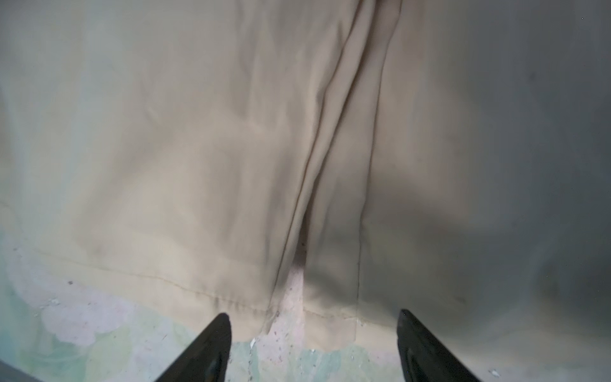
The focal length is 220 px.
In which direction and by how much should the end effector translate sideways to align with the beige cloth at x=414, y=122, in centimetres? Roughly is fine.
For the fingers to line up with the beige cloth at x=414, y=122, the hand should shift 6 cm to the right.
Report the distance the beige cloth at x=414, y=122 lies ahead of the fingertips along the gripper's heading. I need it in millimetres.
Only counting the approach direction, the beige cloth at x=414, y=122 is forward of the fingertip plane by 53 mm.
